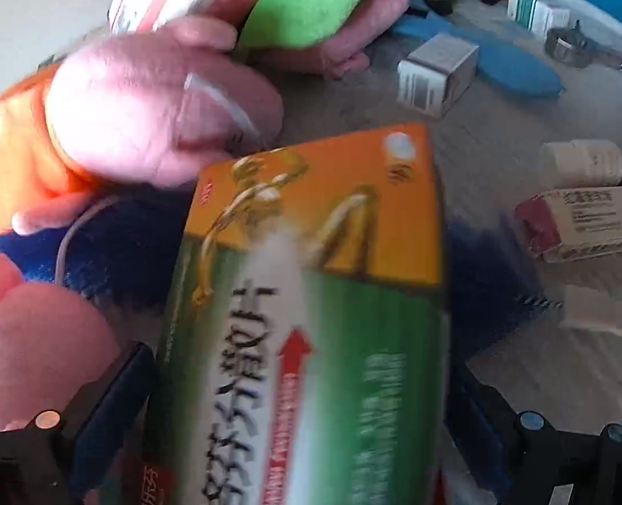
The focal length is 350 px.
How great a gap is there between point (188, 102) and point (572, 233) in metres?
0.17

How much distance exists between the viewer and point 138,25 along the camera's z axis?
0.14 metres

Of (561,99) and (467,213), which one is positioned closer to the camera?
(467,213)

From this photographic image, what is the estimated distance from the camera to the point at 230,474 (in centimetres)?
6.8

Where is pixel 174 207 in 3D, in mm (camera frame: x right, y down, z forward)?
(-57, -19, 138)

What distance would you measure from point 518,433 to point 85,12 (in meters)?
0.68

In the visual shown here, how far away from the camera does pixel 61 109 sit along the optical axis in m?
0.10

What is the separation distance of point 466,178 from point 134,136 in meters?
0.15

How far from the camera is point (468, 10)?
0.26m

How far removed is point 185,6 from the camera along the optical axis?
12.5 centimetres

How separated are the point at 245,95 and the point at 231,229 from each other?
0.07m

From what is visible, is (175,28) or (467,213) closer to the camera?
(175,28)

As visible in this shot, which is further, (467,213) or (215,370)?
(467,213)

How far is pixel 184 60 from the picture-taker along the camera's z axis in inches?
4.20

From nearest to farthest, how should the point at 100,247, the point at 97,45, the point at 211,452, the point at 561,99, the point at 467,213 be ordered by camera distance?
the point at 211,452, the point at 97,45, the point at 100,247, the point at 467,213, the point at 561,99

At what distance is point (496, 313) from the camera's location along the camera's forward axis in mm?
121

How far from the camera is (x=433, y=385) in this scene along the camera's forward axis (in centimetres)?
6.3

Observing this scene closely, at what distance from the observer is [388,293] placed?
0.07 metres

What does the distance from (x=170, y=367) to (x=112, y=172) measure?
85mm

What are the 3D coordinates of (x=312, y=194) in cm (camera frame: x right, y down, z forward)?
(0.1, -1.5, 9.1)

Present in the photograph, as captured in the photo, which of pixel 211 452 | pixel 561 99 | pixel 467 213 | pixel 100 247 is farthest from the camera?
pixel 561 99

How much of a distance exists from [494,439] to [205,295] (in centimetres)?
8.3

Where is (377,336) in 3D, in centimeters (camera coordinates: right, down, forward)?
(1.4, 1.7, 7.0)
